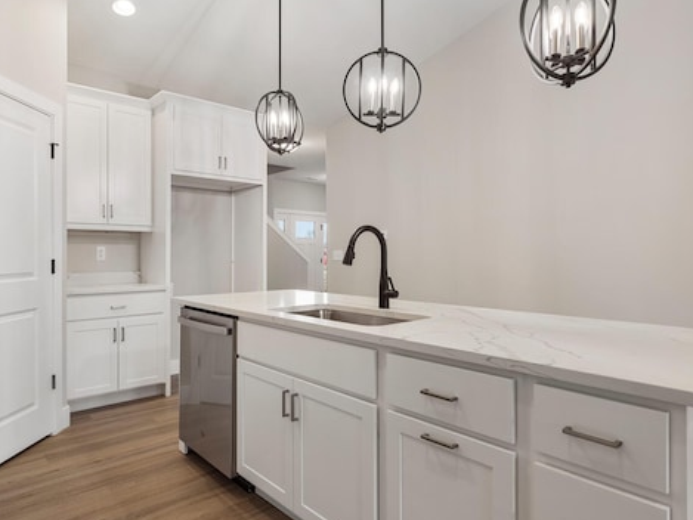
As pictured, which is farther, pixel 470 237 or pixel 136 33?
pixel 470 237

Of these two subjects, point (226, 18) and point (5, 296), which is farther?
point (226, 18)

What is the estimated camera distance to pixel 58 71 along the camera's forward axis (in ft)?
9.45

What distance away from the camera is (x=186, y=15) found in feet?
11.7

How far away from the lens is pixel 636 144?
3316mm

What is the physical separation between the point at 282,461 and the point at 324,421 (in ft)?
1.16

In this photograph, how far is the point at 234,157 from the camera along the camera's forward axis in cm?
419

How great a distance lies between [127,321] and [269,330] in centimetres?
201

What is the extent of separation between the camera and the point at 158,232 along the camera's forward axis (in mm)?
3760

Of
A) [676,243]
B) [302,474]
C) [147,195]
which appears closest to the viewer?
[302,474]

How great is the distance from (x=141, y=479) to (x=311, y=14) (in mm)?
3627

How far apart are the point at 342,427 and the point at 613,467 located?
0.87m

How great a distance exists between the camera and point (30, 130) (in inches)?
104

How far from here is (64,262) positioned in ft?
9.64

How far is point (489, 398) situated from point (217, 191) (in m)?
3.93

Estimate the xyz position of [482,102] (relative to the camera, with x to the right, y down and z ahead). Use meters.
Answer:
(1.21, -1.41, 4.18)

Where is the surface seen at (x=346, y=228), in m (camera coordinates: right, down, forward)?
(-0.01, -0.39, 5.54)

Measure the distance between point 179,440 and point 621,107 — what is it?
373 centimetres

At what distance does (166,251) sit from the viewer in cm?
372

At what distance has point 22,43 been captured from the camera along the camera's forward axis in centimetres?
257

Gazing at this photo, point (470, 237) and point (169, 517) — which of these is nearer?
point (169, 517)

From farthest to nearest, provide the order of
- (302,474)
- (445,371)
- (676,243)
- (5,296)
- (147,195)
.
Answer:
(147,195) > (676,243) > (5,296) > (302,474) > (445,371)

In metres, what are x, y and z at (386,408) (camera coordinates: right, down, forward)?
(0.13, 0.48, 1.51)
